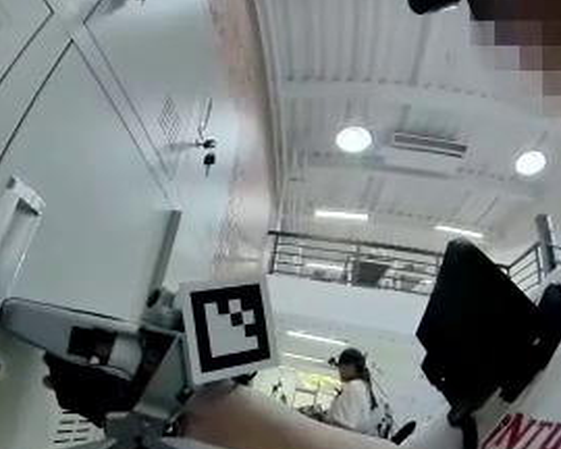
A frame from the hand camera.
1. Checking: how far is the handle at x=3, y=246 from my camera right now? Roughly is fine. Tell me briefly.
Depth: 16 centimetres.
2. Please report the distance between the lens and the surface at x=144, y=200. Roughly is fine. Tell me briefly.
Estimated at 38 centimetres.
